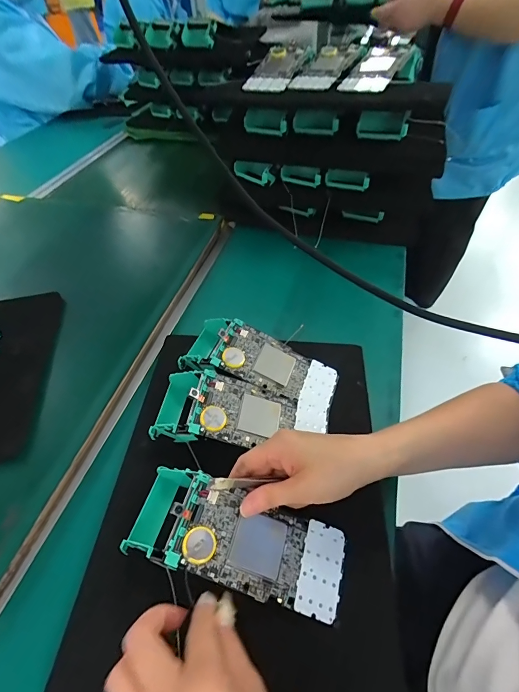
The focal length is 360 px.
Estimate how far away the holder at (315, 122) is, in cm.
51.3
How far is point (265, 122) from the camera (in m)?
0.53
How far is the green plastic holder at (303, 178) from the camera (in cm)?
57.0
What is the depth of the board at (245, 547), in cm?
29.0
